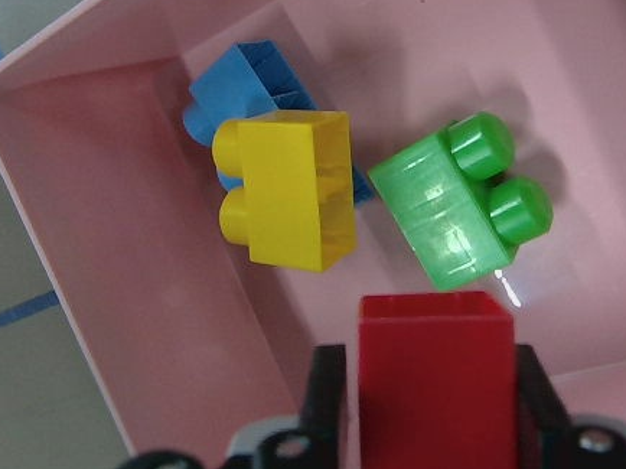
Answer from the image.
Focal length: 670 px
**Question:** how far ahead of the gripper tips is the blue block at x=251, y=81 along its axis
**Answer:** 0.165 m.

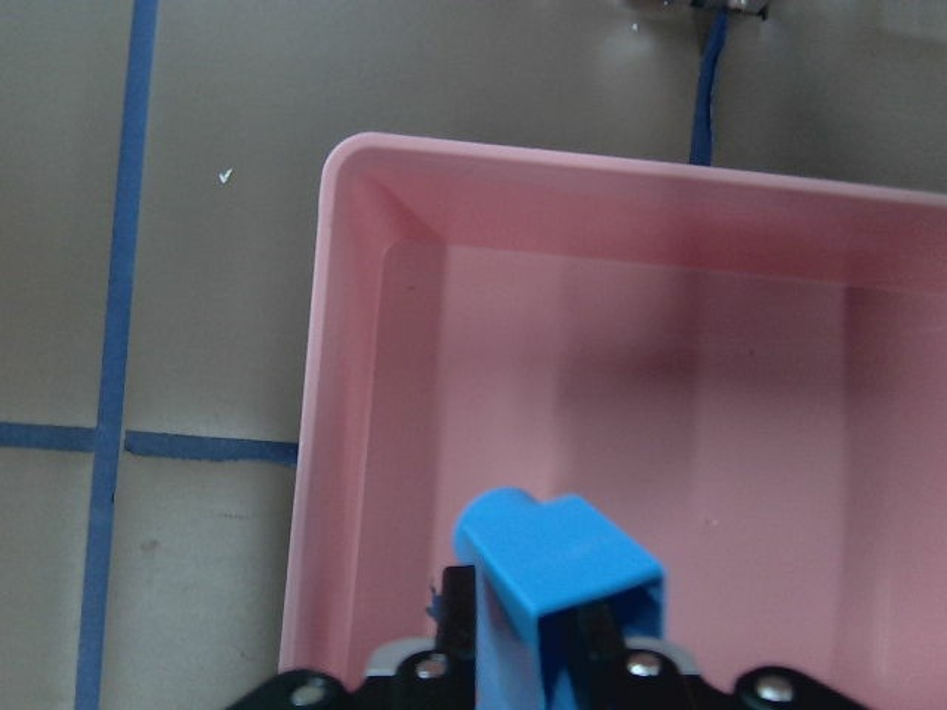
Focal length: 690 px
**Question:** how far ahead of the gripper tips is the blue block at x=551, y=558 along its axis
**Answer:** 0.011 m.

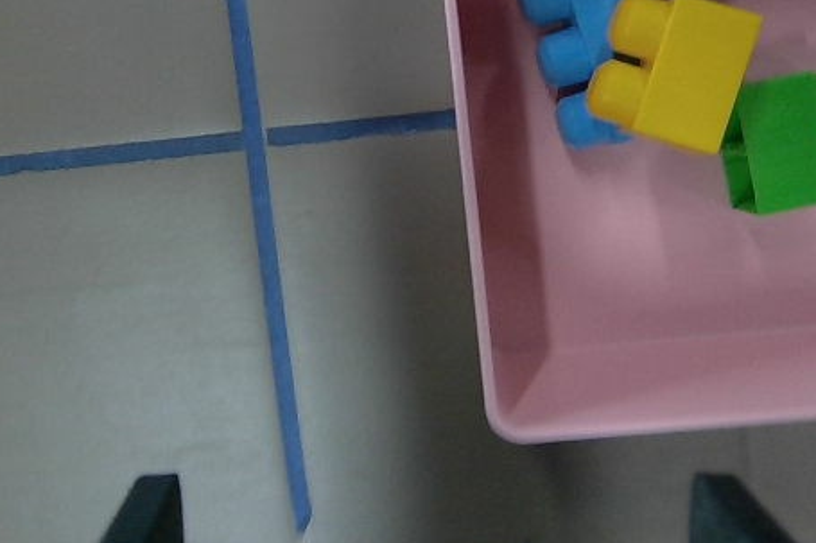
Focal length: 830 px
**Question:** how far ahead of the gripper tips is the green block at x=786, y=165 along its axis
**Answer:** 0.232 m.

